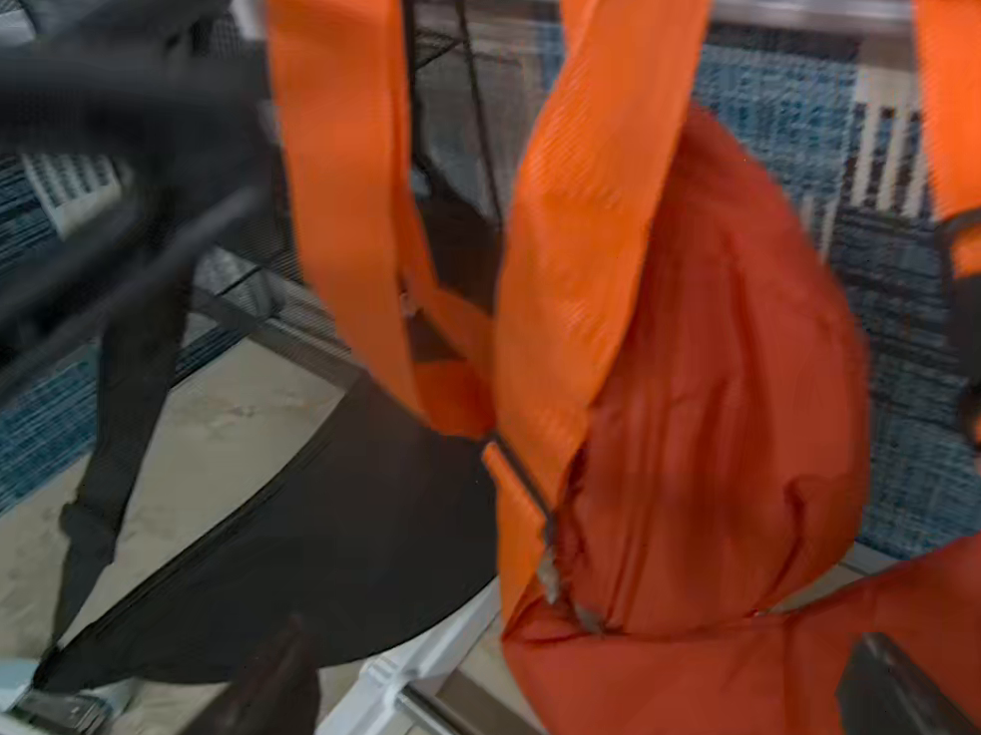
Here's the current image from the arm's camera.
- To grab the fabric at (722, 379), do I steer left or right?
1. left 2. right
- 2
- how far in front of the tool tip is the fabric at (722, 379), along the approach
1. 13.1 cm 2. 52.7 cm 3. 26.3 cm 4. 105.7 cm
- 1
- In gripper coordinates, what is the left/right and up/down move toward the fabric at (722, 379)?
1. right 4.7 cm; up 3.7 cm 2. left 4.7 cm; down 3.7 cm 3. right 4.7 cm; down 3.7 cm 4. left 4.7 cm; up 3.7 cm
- 3
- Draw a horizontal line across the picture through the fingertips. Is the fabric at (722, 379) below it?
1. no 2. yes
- 1
